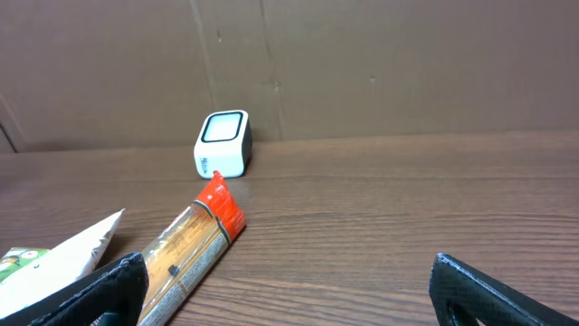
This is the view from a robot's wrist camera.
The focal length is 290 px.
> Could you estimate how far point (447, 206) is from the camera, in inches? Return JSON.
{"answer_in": 15.1}
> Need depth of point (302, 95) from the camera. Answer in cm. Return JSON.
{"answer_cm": 61.3}
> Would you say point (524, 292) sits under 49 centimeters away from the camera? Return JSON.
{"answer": true}
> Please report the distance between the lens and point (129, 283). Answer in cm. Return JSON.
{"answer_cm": 8.6}
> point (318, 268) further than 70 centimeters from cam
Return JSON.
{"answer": false}
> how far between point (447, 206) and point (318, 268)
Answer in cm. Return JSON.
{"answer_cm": 19.5}
